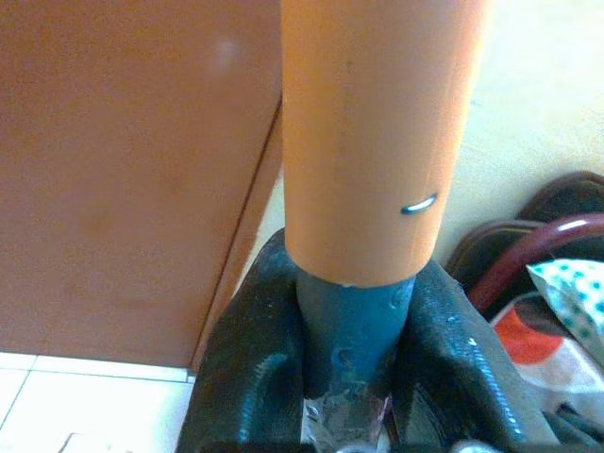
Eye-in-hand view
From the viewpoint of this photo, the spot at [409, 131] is 2.4 inches away.
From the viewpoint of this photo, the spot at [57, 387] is 32.6 inches away.
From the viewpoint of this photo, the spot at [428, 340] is 2.4 inches away.
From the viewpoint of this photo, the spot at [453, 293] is 2.6 inches away.
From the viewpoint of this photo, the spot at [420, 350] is 2.5 inches away.
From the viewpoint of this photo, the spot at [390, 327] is 2.5 inches away.
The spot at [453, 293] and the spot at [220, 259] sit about 28.4 inches from each other.
